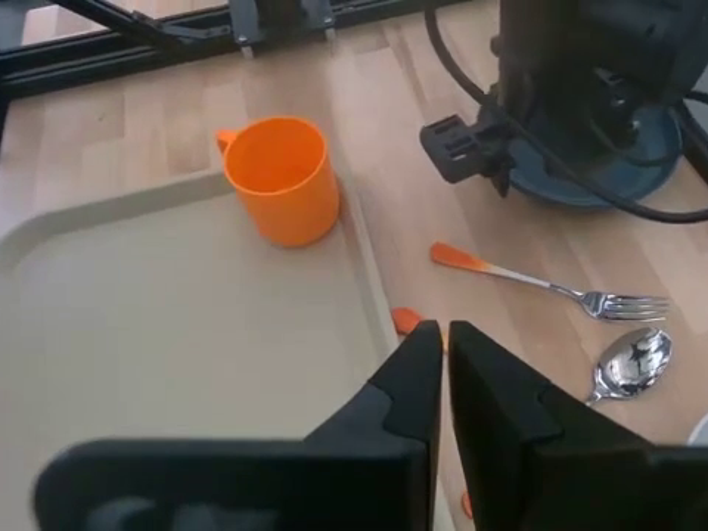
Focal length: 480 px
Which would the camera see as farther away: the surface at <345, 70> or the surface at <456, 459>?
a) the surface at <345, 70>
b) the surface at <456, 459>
a) the surface at <345, 70>

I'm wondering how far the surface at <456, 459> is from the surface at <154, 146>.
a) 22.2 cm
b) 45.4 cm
b) 45.4 cm

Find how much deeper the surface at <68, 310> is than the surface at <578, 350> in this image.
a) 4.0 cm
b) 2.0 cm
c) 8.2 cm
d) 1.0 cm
c) 8.2 cm

